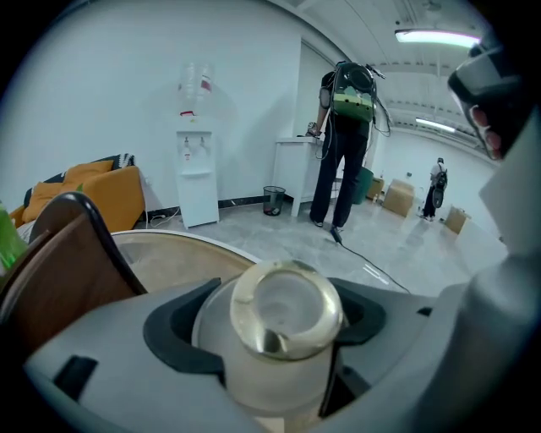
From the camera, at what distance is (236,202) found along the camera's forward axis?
5.020ft

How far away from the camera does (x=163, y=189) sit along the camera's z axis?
1.03m

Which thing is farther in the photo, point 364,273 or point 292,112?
point 292,112

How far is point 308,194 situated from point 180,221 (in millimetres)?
1399

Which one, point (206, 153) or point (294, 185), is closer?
point (206, 153)

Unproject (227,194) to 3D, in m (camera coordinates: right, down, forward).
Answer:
(-0.494, -0.260, 1.427)

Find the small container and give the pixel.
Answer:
(283, 329)

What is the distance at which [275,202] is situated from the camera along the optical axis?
1407 millimetres

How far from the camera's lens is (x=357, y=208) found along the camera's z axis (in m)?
2.03

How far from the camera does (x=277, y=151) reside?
4.809ft

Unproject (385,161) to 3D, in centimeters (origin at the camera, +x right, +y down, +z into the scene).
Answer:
(420.6, -203.7, 353.4)

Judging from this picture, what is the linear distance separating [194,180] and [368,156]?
4.68m

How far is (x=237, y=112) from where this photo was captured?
1.07 metres

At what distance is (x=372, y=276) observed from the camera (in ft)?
2.37

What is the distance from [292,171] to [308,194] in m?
0.33

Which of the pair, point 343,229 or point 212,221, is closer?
point 212,221

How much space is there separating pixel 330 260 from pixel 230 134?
4.804 ft

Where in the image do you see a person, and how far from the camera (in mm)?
(342, 144), 889 mm

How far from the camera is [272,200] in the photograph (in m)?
1.40
